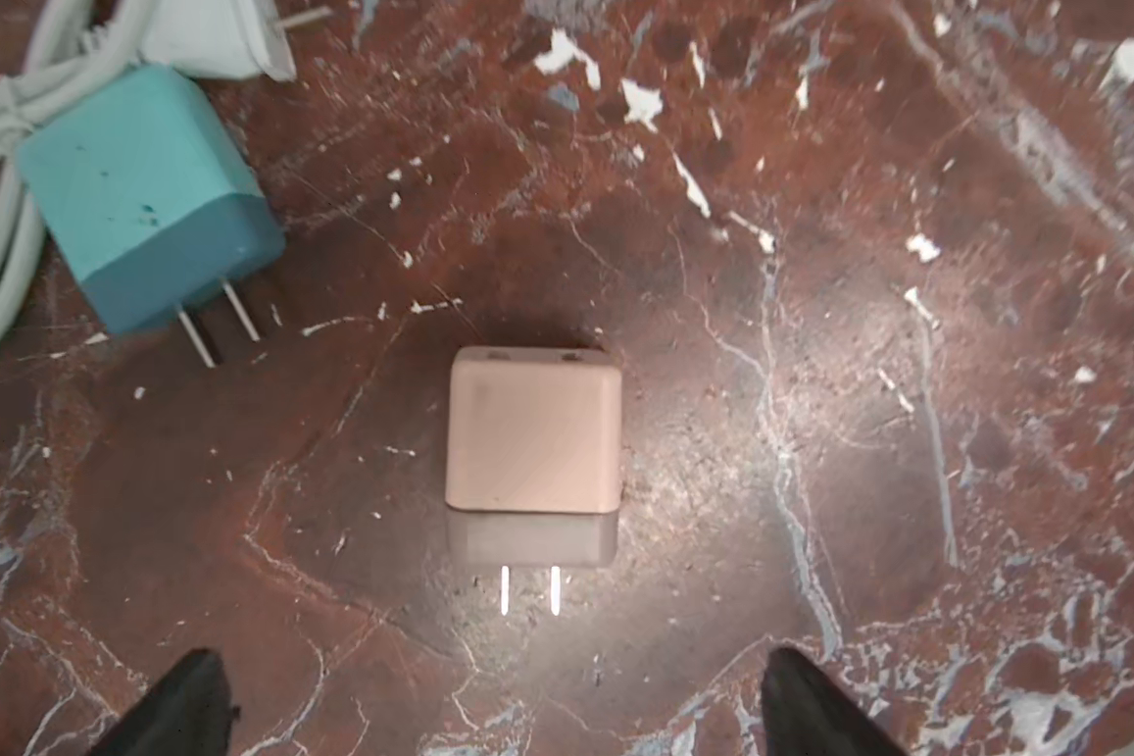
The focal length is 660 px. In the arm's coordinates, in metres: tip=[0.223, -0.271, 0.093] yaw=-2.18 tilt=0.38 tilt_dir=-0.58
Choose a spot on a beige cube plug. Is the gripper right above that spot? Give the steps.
Beige cube plug: pixel (535, 435)
Where the gripper would land: (492, 520)
Gap right in the picture ≈ 0.010 m
Gap up in the picture ≈ 0.019 m
Picture right, in the arm's axes = (cos(yaw), sin(yaw)) = (cos(-2.18), sin(-2.18)) = (-0.572, -0.820)
Picture up, in the arm's axes = (-sin(yaw), cos(yaw)) = (0.820, -0.572)
Move = gap right × picture right + gap up × picture up = 0.010 × (-0.572, -0.820) + 0.019 × (0.820, -0.572) = (0.010, -0.019) m
Goal = tip + move = (0.223, -0.271) + (0.010, -0.019) = (0.233, -0.290) m
Length of the move = √(0.010² + (-0.019)²) = 0.021 m
Lined up (within 0.02 m)? 0.021 ≥ 0.02, so no
